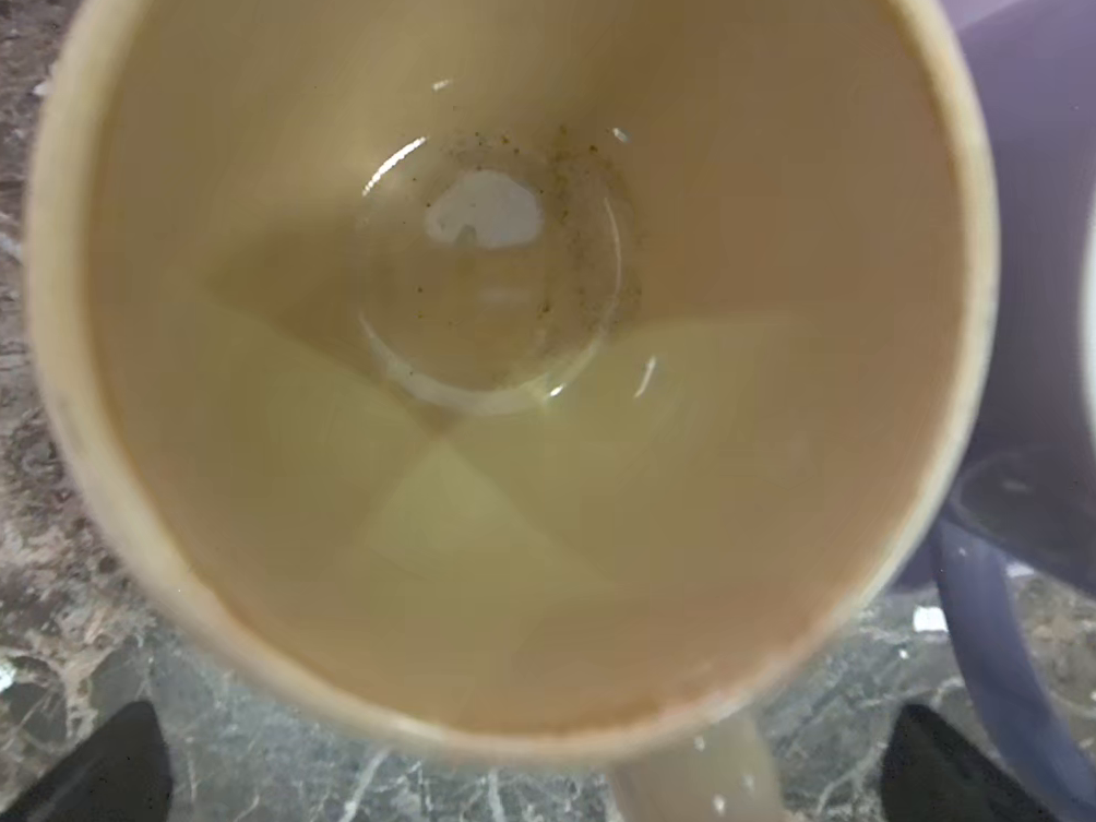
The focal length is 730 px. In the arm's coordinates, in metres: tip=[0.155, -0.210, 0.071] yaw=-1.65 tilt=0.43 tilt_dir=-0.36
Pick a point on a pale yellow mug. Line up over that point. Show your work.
Pale yellow mug: at (493, 242)
Going straight down, the gripper lands at: (473, 563)
Error right in the picture ≈ 0.003 m
Error up in the picture ≈ 0.062 m
Picture right, in the arm's axes = (cos(yaw), sin(yaw)) = (cos(-1.65), sin(-1.65)) = (-0.079, -0.997)
Picture up, in the arm's axes = (-sin(yaw), cos(yaw)) = (0.997, -0.079)
Move = error right · picture right + error up · picture up = 0.003 · (-0.079, -0.997) + 0.062 · (0.997, -0.079) = (0.062, -0.008) m
Goal = tip + move = (0.155, -0.210) + (0.062, -0.008) = (0.217, -0.218) m
Length of the move = √(0.062² + (-0.008)²) = 0.063 m
Lined up before moving (within 0.02 m)? 0.063 ≥ 0.02, so no
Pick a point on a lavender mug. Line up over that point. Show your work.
Lavender mug: at (1060, 149)
Going straight down, the gripper lands at: (473, 563)
Error right in the picture ≈ 0.055 m
Error up in the picture ≈ 0.069 m
Picture right, in the arm's axes = (cos(yaw), sin(yaw)) = (cos(-1.65), sin(-1.65)) = (-0.079, -0.997)
Picture up, in the arm's axes = (-sin(yaw), cos(yaw)) = (0.997, -0.079)
Move = error right · picture right + error up · picture up = 0.055 · (-0.079, -0.997) + 0.069 · (0.997, -0.079) = (0.064, -0.060) m
Goal = tip + move = (0.155, -0.210) + (0.064, -0.060) = (0.219, -0.270) m
Length of the move = √(0.064² + (-0.060)²) = 0.088 m
Lined up before moving (within 0.02 m)? 0.088 ≥ 0.02, so no
